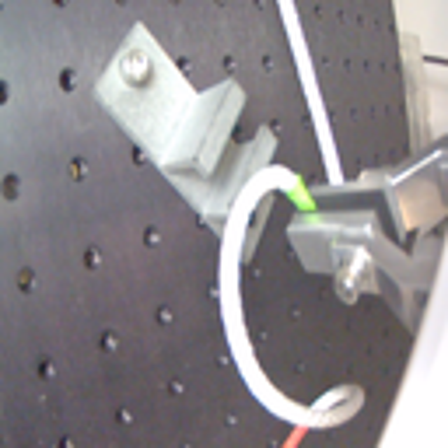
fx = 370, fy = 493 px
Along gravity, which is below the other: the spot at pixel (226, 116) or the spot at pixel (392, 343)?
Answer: The spot at pixel (392, 343)
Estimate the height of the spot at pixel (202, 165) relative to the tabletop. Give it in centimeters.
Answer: ~2.8cm
